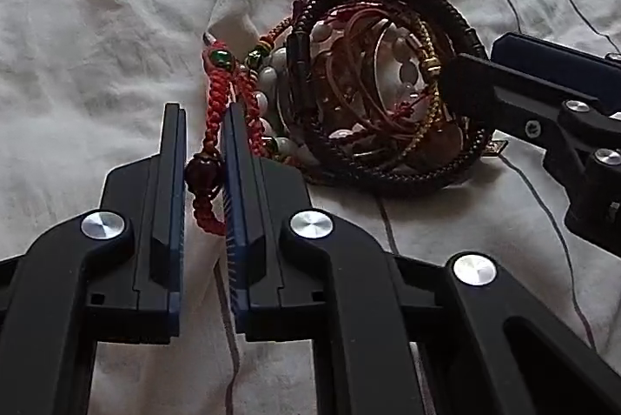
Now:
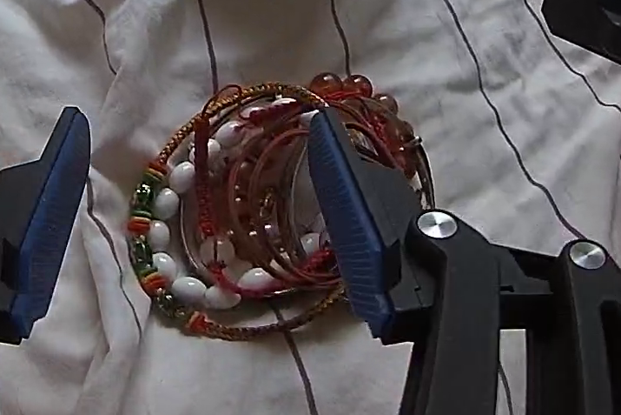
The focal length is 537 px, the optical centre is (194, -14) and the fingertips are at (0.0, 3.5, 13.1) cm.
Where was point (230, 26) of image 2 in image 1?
out of view
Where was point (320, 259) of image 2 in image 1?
[407, 105]
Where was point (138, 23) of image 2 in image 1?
out of view
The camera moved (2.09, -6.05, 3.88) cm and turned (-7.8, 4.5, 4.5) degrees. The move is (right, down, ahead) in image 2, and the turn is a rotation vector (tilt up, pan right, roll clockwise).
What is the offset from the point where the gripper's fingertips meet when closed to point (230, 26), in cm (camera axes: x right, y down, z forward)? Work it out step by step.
In image 1: out of view, so can't triangulate
Depth ≈ 20.1 cm
Right of the camera = (x - centre x) · depth / focal length = (230 - 194) · 20.1 / 537 = 1.3 cm
Down from the camera = (y - centre y) · depth / focal length = (26 - (-14)) · 20.1 / 537 = 1.5 cm
Offset = (right, down, depth) - fingertips = (1.3, 1.5, 20.1) - (0.0, 3.5, 13.1) = (1.3, -2.0, 7.0) cm
Between the fingers? no
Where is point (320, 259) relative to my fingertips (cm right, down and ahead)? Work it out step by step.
In image 1: (407, 105)
Lens distortion: too large to triangulate
Depth ≈ 12.9 cm
Right of the camera ≈ 3.4 cm
Down from the camera ≈ 7.4 cm
Offset = (right, down, depth) - fingertips = (3.4, 7.4, 12.9) - (0.0, 3.5, 13.1) = (3.4, 3.9, -0.2) cm
Between the fingers? no
